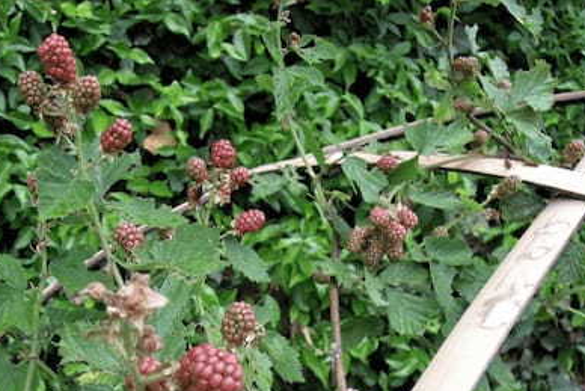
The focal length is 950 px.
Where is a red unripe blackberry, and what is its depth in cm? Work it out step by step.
Position in the image: (210, 372)
Edges: (177, 370), (241, 375)
Size in the image = √((241 - 177)² + (375 - 370)²) = 64 px
True size ≈ 1.9 cm
Distance from the camera = focal length × true size / size in the image = 950 × 1.9 / 64 = 28.2 cm
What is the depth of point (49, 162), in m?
0.346
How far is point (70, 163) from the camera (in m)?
0.352
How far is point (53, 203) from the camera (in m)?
0.328
